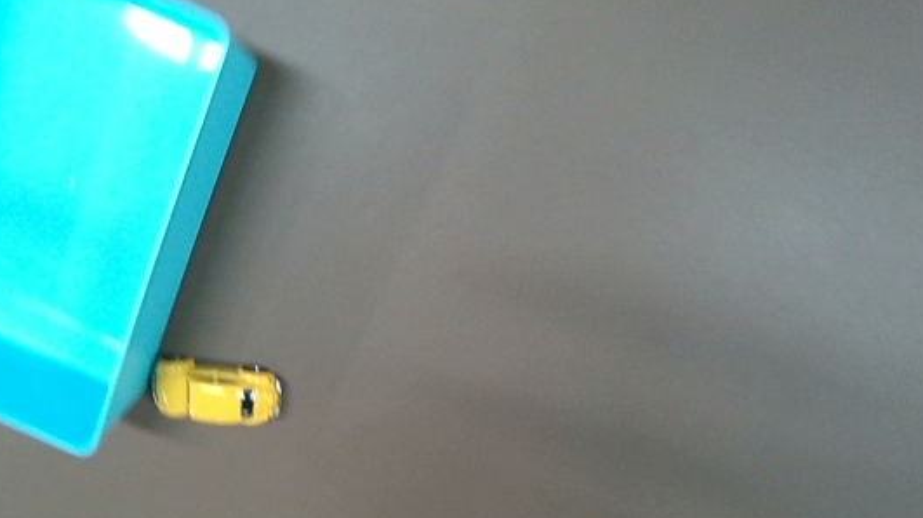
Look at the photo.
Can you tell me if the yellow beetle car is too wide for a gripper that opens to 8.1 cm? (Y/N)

N

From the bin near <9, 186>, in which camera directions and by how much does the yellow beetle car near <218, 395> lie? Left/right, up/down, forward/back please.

Right 17.3 cm, down 17.2 cm and forward 0.2 cm

